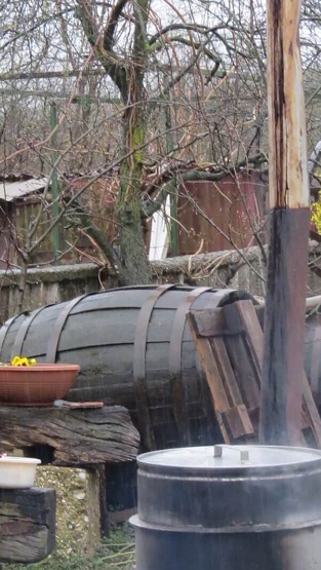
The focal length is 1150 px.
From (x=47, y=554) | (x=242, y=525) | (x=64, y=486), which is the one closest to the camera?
(x=242, y=525)

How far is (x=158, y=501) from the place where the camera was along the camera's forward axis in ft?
12.6

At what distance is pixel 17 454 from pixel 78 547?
0.73 m

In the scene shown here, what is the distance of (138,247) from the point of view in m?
9.85

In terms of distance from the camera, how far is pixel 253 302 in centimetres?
844

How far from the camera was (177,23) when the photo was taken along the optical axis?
9.32 m

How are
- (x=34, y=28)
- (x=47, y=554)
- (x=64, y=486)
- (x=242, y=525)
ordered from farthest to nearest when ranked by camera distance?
(x=34, y=28) > (x=64, y=486) > (x=47, y=554) > (x=242, y=525)

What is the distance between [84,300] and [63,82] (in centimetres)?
390

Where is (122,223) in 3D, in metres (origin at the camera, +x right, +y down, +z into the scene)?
(-0.32, -0.52, 9.77)

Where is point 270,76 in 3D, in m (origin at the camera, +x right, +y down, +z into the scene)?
(0.48, -0.90, 5.07)

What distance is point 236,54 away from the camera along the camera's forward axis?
30.6 ft

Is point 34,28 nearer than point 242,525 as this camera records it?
No

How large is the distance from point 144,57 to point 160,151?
1158 millimetres

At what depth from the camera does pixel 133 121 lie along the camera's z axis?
959 centimetres

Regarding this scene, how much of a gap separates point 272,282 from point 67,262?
21.6ft

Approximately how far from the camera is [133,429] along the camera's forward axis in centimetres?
761

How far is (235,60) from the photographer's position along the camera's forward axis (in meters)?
9.42

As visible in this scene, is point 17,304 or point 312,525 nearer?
point 312,525

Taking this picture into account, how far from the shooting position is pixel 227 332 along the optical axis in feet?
25.2

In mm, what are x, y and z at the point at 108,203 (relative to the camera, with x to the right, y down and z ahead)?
(-471, -728, 10503)

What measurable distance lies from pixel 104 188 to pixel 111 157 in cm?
42

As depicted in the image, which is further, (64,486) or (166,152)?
(166,152)

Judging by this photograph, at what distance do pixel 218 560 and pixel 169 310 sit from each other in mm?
4522
